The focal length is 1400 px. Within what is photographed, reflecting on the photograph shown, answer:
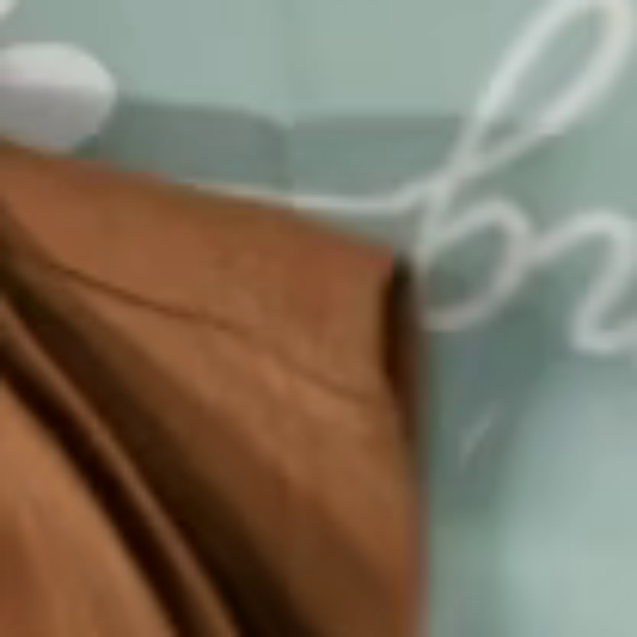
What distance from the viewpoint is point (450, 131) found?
0.161 metres

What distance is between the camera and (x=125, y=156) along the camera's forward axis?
0.185m

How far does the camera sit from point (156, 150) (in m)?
0.182

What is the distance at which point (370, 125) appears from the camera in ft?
0.541

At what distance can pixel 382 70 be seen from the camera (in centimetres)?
16.1

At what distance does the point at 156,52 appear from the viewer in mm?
175

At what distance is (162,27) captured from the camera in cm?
17.2

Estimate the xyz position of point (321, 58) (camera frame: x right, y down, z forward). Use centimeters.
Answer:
(0.0, -2.9, 16.4)

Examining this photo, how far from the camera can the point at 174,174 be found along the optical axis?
183mm

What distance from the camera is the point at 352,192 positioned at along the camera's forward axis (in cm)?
17.0
